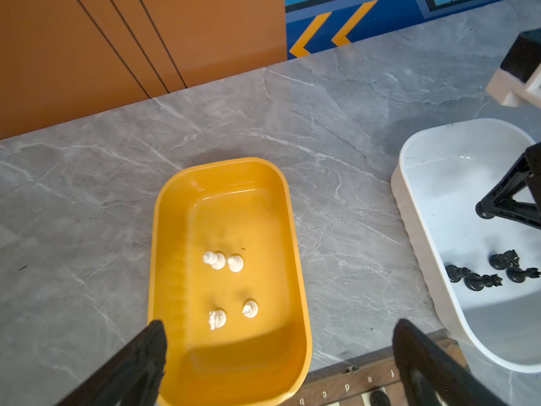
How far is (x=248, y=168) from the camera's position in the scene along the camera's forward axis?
31.0 cm

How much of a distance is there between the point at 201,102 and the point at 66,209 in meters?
0.267

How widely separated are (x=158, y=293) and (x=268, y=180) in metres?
0.179

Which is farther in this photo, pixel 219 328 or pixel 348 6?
pixel 348 6

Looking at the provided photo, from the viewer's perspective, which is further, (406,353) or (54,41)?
(54,41)

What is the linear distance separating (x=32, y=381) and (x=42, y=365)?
1.8 centimetres

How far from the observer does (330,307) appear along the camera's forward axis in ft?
0.967

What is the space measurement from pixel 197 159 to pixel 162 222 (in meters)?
0.127

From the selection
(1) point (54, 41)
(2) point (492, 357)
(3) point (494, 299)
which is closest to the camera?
(2) point (492, 357)

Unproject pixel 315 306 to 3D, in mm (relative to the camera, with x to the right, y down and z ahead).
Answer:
(57, 122, 297)

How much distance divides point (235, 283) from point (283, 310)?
70mm

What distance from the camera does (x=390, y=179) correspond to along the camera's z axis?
0.341 meters

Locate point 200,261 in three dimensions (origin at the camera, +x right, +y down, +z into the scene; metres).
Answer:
(-0.094, 0.074, 0.328)

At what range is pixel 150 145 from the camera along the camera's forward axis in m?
0.407

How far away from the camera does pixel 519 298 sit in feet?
0.894

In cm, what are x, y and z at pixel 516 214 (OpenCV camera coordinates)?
(22.3, 0.9, 20.5)

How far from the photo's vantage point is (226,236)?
1.100 feet

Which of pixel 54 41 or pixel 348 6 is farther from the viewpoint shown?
pixel 348 6

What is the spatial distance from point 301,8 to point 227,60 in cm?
15.1

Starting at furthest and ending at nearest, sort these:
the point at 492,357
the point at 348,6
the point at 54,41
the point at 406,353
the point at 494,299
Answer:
the point at 348,6 > the point at 54,41 > the point at 494,299 > the point at 492,357 > the point at 406,353

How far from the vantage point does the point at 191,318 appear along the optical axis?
0.306 meters

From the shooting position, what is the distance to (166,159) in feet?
1.293

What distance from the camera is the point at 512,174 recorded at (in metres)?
0.198
